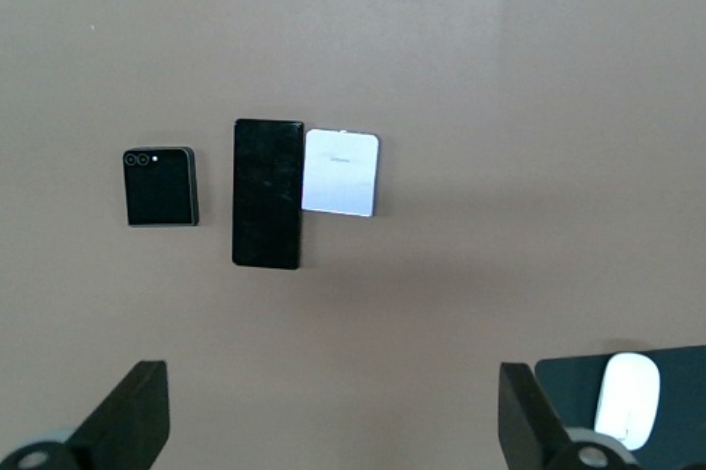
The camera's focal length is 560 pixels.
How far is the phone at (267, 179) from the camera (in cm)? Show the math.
Real span ≈ 15.4 cm
Opposite edges: (265, 265), (269, 120)
Span in pixels = √((269 - 265)² + (265 - 120)²) = 145 px
Depth = focal length · real span / span in pixels = 560 · 15.4 / 145 = 59.5 cm
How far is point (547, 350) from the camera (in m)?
0.606
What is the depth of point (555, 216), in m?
0.582
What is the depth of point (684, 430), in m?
0.604
